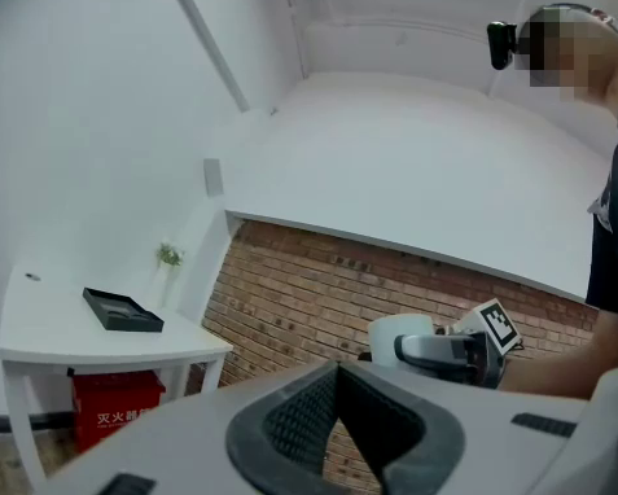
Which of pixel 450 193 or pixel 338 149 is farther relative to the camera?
pixel 338 149

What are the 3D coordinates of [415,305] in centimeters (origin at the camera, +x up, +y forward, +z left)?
(-27.1, 81.7, -50.4)

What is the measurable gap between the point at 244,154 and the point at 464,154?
1347mm

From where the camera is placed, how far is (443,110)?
1069 millimetres

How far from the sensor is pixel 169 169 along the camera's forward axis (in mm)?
927

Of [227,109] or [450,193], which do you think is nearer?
[450,193]

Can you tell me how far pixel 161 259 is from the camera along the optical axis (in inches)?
36.65

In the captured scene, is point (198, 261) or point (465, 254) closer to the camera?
point (465, 254)

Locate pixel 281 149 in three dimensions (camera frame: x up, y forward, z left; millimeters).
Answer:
(640, 1239, 187)

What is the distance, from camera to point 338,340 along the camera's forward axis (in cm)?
85.7

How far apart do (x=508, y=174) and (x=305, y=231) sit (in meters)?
1.279

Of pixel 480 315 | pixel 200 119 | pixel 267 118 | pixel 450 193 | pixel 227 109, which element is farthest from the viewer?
pixel 267 118

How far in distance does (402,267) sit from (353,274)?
0.254 metres

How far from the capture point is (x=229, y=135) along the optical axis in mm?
1135

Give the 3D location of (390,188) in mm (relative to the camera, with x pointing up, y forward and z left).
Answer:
(310, 930, -407)

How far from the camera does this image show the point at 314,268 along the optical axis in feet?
3.375

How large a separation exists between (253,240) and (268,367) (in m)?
0.737

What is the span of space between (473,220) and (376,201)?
1.630 ft

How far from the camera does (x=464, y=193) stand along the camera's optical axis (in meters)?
0.815

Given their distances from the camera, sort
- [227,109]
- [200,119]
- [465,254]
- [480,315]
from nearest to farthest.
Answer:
[480,315], [465,254], [200,119], [227,109]

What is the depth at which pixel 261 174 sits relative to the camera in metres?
1.199

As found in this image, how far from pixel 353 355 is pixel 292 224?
0.729 m

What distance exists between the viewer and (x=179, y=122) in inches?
35.25
